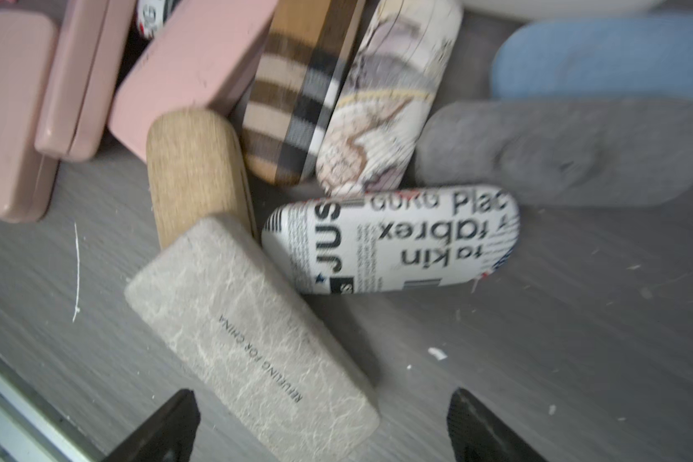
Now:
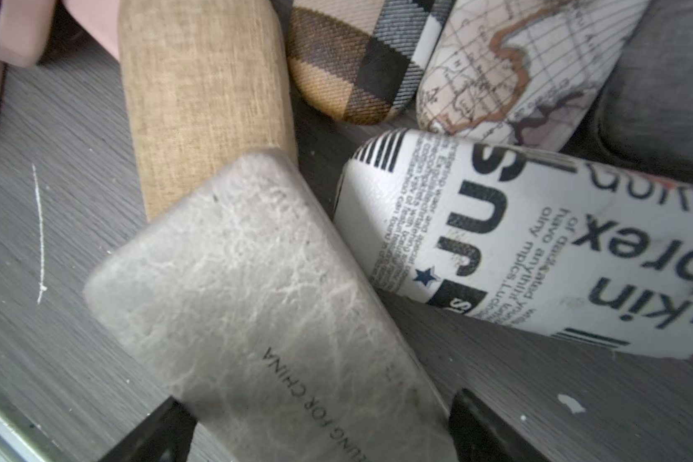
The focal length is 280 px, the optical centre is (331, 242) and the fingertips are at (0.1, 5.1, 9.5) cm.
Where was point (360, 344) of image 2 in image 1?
[270, 308]
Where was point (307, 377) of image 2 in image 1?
[244, 330]
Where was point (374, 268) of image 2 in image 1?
[294, 281]
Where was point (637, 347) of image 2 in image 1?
[447, 279]
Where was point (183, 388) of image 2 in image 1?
[176, 343]
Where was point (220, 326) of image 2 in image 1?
[195, 304]
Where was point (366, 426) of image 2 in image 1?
[282, 359]
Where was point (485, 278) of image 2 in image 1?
[348, 269]
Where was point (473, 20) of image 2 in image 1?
[337, 130]
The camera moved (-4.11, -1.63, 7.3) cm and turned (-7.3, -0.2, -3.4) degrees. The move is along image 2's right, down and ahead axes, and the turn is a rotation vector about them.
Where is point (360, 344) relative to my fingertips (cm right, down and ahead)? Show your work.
Match in image 1: (270, 308)
Lens distortion: small
With the camera's turn undone = (270, 308) rotated by (7.3, 0.2, 3.4) degrees = (270, 268)
Parallax in x = 270 − 360 = -90 px
Pixels from centre = 270 − 331 = -61 px
Depth = (focal length × move right − pixels from centre × move ahead) / parallax = (280 × (-4.11) − (-61) × 7.3) / (-90) = (-1150.8 − (-445.3)) / (-90) = -705.5 / (-90) = 7.8 cm
Right of the camera ≈ 0.8 cm
Down from the camera ≈ 2.7 cm
From the fingertips = (right, down, depth) − fingertips = (0.8, 2.7, 7.8) − (0.1, 5.1, 9.5) = (0.7, -2.4, -1.7) cm
Would the fingertips close on that exact spot? no
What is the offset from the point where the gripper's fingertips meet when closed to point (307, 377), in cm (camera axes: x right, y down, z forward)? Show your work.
Match in image 1: (244, 330)
Lens distortion: small
With the camera's turn undone = (244, 330) rotated by (7.3, 0.2, 3.4) degrees = (244, 287)
Parallax in y = 287 − 377 = -90 px
Pixels from centre = 287 − 242 = 45 px
Depth = (focal length × move down − pixels from centre × move ahead) / parallax = (280 × (-1.63) − 45 × 7.3) / (-90) = (-456.4 − 328.5) / (-90) = -784.9 / (-90) = 8.7 cm
Right of the camera ≈ -0.7 cm
Down from the camera ≈ 3.9 cm
From the fingertips = (right, down, depth) − fingertips = (-0.7, 3.9, 8.7) − (0.1, 5.1, 9.5) = (-0.8, -1.2, -0.8) cm
Would the fingertips close on that exact spot? maybe
